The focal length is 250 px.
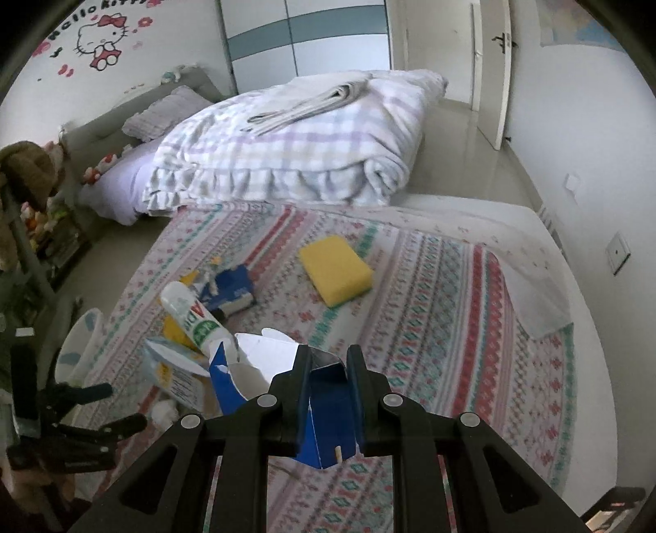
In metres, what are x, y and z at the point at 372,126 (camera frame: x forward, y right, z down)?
(0.283, 0.055, -0.215)

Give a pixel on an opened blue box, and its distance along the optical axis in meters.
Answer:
(324, 414), 0.105 meters

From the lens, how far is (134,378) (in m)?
0.24

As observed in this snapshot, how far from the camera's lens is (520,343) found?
0.22m

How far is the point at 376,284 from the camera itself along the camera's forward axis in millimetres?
301

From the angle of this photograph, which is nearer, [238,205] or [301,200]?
[301,200]

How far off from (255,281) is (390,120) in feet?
0.96

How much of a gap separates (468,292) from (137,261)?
124.4 centimetres

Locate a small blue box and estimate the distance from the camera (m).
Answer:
[230,287], 0.292 m

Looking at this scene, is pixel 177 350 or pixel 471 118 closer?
pixel 177 350

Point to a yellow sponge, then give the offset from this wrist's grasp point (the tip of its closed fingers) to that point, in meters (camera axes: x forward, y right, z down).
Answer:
[336, 275], offset (0.149, 0.006, -0.051)

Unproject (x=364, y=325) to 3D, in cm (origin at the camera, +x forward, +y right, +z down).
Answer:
(26.8, 3.7, 4.0)

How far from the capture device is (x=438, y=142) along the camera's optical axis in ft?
5.14

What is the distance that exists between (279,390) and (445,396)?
0.19m

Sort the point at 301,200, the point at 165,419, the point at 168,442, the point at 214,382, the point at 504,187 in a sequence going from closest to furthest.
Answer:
the point at 168,442
the point at 214,382
the point at 165,419
the point at 301,200
the point at 504,187

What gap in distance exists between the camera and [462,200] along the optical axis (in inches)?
15.62

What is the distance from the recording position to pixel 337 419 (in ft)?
0.35

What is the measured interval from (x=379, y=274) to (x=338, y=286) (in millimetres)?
68

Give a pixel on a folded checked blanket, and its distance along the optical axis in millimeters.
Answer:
(295, 140), 334 millimeters

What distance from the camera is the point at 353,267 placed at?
0.923 feet

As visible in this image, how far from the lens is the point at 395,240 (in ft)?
1.13
